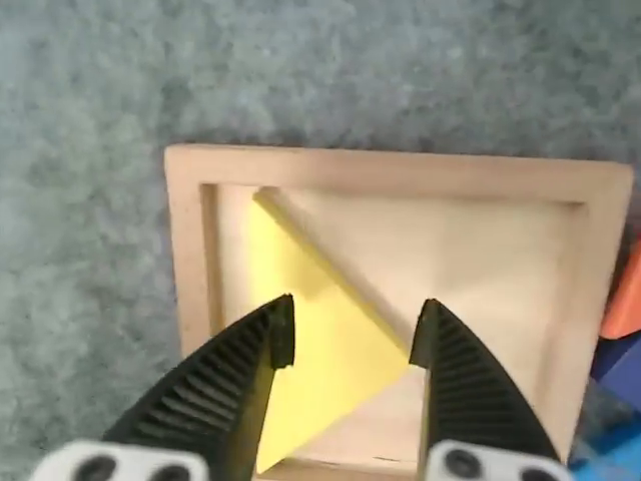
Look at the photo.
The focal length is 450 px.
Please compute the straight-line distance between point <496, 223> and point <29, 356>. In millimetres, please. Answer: ~164 mm
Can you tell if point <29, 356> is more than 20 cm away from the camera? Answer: no
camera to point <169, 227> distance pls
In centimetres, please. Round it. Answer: ~14 cm
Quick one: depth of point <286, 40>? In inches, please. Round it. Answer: ~5 in
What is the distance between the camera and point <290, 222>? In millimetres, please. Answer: ~135 mm
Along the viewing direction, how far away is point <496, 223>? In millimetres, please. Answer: ~127 mm
